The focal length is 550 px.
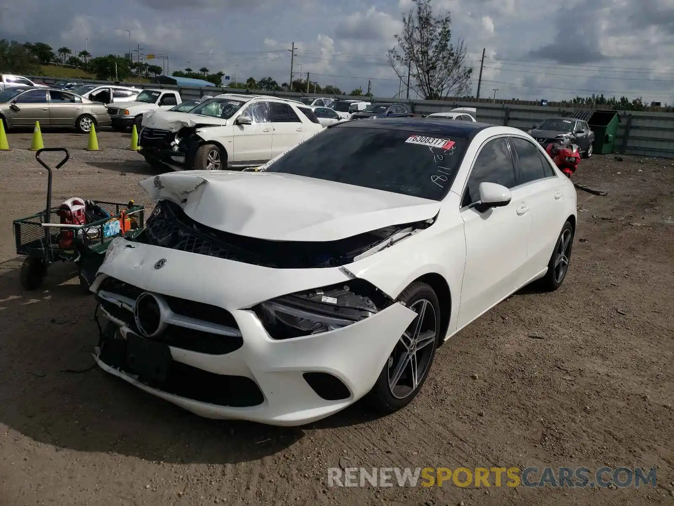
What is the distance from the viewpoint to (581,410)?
347 centimetres

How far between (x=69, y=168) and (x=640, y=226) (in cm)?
1140

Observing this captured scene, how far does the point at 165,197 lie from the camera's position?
11.3ft

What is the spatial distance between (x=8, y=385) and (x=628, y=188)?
48.9 feet

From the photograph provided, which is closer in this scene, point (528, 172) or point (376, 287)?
point (376, 287)

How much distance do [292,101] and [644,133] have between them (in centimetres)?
1796

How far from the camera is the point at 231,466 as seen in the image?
2697mm

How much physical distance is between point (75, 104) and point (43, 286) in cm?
1630

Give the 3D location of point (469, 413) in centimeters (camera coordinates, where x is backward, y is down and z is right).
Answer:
(-333, 98, 81)

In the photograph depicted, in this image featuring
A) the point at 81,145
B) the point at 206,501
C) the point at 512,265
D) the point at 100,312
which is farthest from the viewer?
the point at 81,145

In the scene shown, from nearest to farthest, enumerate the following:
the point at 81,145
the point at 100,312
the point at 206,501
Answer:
the point at 206,501
the point at 100,312
the point at 81,145

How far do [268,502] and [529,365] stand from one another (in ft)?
7.70

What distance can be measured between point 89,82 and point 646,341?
4381cm

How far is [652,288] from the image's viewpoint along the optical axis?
19.9 ft

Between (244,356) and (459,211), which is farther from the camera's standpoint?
(459,211)

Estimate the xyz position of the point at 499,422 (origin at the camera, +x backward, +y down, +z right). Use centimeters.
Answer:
(-326, 101, 97)

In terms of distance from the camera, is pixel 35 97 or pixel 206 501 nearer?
pixel 206 501

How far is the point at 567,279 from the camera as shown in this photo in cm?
618

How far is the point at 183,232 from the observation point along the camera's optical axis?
3104mm

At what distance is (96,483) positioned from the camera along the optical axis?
252cm

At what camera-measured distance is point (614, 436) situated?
3.21 m

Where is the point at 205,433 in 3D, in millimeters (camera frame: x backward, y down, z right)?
(-2924, 968, -706)

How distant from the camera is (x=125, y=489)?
2494 millimetres
